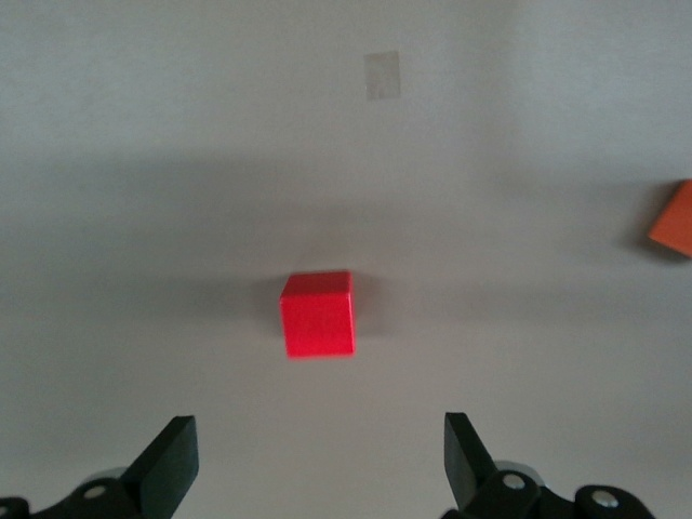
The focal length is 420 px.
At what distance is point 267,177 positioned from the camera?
307mm

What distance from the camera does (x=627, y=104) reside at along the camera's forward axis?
0.943 feet

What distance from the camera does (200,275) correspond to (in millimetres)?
332

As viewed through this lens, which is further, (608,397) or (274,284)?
(608,397)

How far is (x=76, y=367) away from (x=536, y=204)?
40.2cm

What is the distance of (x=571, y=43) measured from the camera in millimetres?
276

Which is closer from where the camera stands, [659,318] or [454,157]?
[454,157]

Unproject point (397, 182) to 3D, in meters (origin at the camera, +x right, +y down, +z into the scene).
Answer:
(0.035, -0.060, 0.307)

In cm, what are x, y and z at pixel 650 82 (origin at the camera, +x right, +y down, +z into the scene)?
(20.5, -12.4, 28.3)

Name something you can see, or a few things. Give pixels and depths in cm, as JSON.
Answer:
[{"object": "red block", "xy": [317, 313], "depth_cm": 29.2}]

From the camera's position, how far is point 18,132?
0.299 meters

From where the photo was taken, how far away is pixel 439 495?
0.399 metres

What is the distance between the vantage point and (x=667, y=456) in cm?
38.1

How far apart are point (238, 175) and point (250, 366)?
160 mm

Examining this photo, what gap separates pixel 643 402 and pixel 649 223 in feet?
0.536

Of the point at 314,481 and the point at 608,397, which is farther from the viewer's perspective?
the point at 314,481

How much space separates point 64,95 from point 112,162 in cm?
5.3

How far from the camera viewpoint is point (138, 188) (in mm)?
311
